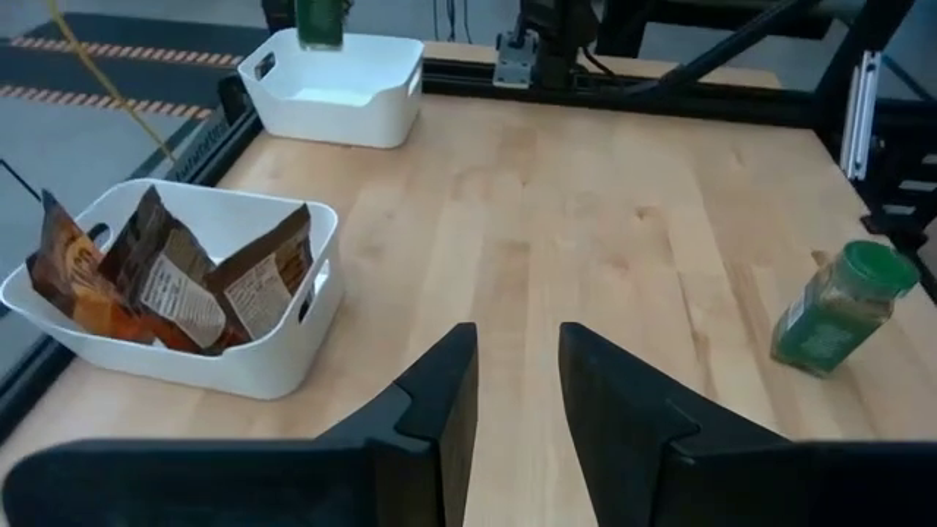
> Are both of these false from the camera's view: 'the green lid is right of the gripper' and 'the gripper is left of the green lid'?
no
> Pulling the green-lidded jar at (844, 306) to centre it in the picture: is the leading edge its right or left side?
left
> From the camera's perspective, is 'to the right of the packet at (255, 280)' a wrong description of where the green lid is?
no
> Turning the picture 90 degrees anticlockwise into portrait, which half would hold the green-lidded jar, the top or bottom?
top
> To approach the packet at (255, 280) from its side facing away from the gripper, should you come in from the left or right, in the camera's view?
left
